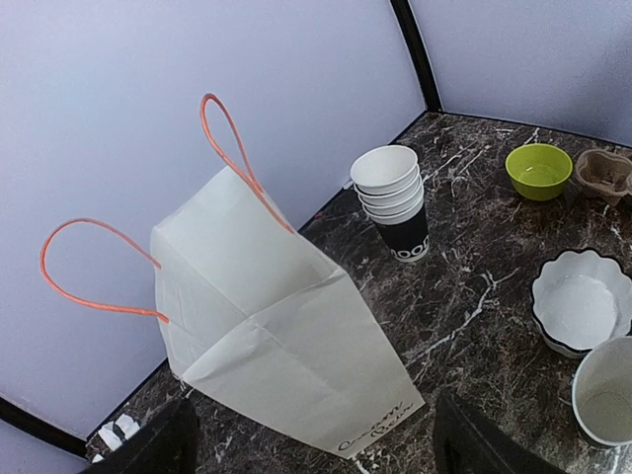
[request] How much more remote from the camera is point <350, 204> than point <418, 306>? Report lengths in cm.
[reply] 22.0cm.
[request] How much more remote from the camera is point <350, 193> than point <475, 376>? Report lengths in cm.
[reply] 34.9cm.
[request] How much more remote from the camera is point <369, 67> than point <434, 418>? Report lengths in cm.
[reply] 35.8cm.
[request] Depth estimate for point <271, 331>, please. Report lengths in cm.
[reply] 18.7cm.
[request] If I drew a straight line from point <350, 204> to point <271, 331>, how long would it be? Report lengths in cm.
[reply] 49.8cm.
